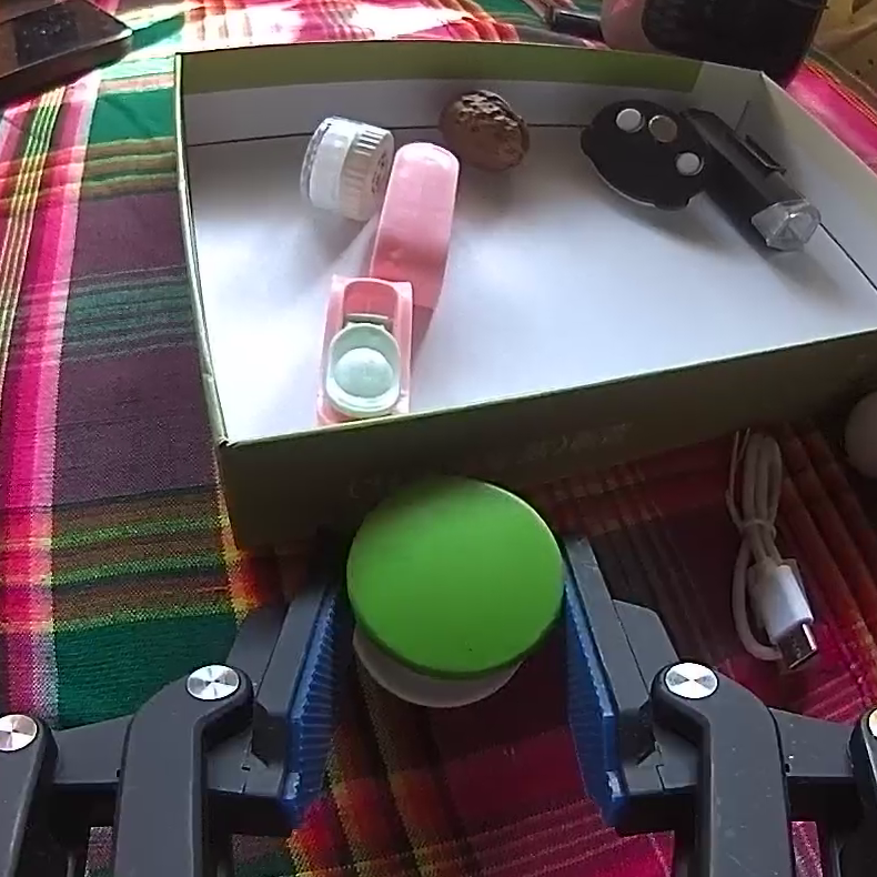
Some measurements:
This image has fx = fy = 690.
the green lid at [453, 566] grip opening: 3 cm
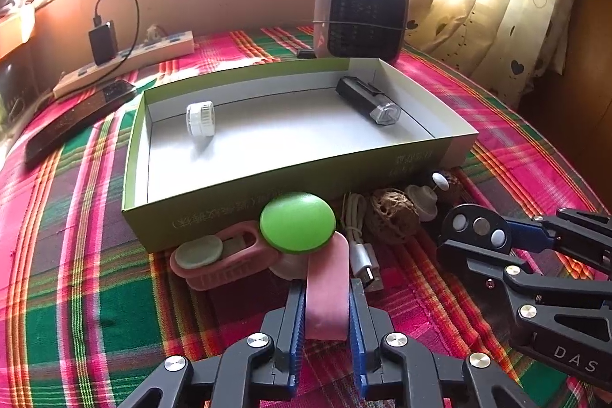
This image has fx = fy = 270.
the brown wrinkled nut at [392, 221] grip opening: 3 cm
